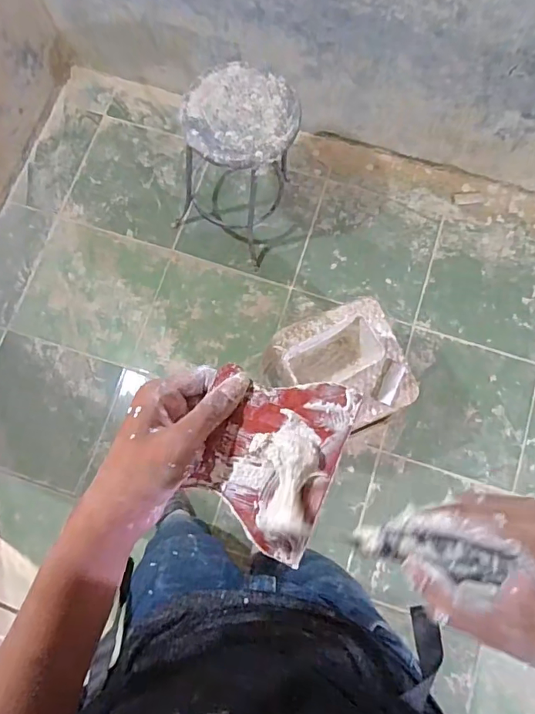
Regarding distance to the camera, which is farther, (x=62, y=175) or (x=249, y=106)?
(x=62, y=175)

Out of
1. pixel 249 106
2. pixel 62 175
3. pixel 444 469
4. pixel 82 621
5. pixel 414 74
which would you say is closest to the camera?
pixel 82 621

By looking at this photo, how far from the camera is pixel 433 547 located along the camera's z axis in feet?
0.900

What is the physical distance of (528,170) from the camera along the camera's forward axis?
4.984ft

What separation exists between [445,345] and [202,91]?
99.3 cm

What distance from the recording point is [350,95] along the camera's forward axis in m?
1.411

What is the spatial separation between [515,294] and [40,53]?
165.4cm

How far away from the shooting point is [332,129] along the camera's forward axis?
1.586m

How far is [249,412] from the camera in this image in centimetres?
34.4

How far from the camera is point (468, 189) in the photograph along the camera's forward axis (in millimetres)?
1613

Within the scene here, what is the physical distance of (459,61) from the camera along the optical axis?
1217 mm

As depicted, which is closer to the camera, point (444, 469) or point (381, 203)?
point (444, 469)

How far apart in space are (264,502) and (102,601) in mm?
132

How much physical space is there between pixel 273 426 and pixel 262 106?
3.280ft

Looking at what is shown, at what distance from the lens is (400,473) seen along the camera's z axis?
1.435 meters

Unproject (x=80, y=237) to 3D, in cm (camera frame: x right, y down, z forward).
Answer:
(-59.7, -38.0, 153.0)

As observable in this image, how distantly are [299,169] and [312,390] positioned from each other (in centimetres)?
143.5

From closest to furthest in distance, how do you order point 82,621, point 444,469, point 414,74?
point 82,621 → point 414,74 → point 444,469

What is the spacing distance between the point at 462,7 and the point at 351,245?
659mm

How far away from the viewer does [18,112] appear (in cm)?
145.0

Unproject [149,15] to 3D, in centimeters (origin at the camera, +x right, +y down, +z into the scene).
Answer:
(-33.1, -96.3, 134.9)

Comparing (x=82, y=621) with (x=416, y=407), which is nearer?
(x=82, y=621)

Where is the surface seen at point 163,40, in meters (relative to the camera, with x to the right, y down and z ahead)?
(-0.309, -0.944, 1.428)
